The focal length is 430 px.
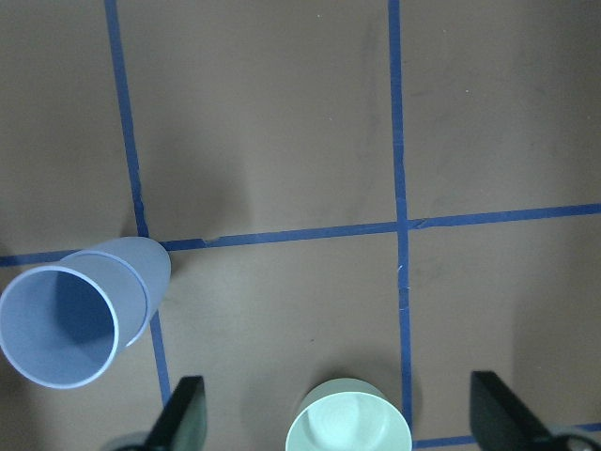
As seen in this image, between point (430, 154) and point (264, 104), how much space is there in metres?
0.158

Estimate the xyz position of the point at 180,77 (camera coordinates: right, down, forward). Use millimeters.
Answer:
(-110, -128, 382)

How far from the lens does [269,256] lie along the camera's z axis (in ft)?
1.362

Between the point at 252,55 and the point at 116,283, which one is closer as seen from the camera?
the point at 116,283

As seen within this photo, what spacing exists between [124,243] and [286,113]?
7.00 inches

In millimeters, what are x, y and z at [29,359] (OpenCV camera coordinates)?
(-185, 91, 288)

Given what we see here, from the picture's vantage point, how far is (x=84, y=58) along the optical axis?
37.7 centimetres

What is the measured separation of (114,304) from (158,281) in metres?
0.079

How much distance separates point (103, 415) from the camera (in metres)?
0.445

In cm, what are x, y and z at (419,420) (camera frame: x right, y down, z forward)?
(11.8, 20.7, 45.3)

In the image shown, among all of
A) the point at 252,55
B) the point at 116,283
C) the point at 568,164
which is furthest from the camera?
the point at 568,164

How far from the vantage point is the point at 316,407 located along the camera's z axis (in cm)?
44.6

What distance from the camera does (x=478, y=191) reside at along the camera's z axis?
1.335 ft

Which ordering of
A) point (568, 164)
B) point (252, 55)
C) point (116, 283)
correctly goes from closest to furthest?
point (116, 283) < point (252, 55) < point (568, 164)

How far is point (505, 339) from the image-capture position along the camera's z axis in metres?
0.437

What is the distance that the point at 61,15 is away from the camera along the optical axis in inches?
14.57

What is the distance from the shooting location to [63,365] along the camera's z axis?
0.296 meters

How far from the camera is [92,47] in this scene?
14.79 inches

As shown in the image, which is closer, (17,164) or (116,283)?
(116,283)

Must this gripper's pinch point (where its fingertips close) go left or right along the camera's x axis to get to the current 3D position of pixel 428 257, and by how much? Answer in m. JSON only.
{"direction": "right", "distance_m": 0.107}

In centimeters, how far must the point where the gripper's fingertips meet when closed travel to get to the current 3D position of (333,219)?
25.8

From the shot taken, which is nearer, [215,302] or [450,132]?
[450,132]

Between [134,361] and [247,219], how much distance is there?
7.29 inches

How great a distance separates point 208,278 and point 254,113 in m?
0.162

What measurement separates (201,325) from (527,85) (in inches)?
14.87

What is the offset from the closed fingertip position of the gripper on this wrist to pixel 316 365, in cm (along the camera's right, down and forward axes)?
(0.0, 8.4, 27.8)

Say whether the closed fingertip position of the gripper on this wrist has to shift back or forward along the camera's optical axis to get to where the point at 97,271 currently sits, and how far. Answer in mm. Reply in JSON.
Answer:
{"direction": "forward", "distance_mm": 120}
